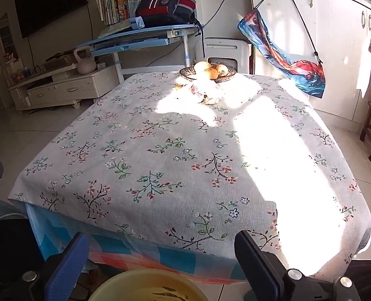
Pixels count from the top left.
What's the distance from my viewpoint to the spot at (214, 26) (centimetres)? It's roughly 129.5 centimetres from the lens.
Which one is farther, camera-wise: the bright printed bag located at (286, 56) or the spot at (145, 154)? My answer is the bright printed bag located at (286, 56).
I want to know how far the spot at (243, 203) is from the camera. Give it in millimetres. Approximately 183 millimetres.
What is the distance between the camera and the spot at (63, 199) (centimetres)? 22.0 centimetres or so.
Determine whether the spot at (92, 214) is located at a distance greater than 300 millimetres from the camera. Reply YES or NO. NO
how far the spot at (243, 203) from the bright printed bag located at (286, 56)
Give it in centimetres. ~121.7 centimetres
